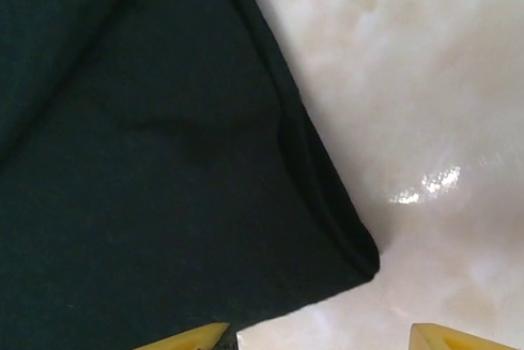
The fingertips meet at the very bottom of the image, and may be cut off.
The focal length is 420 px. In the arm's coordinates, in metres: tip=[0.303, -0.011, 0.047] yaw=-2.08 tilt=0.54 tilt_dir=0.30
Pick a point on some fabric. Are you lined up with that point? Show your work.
Fabric: pixel (162, 194)
Where the gripper would land: (372, 290)
Gap right in the image ≈ -0.078 m
Gap up in the image ≈ 0.026 m
Image right, in the arm's axes = (cos(yaw), sin(yaw)) = (cos(-2.08), sin(-2.08)) = (-0.487, -0.873)
Image up, in the arm's axes = (-sin(yaw), cos(yaw)) = (0.873, -0.487)
Move = gap right * image right + gap up * image up = -0.078 * (-0.487, -0.873) + 0.026 * (0.873, -0.487) = (0.061, 0.055) m
Target = tip + move = (0.303, -0.011) + (0.061, 0.055) = (0.364, 0.044) m
Length of the move = sqrt(0.061^2 + 0.055^2) = 0.082 m
Lined up (within 0.02 m)? 0.082 >= 0.02, so no
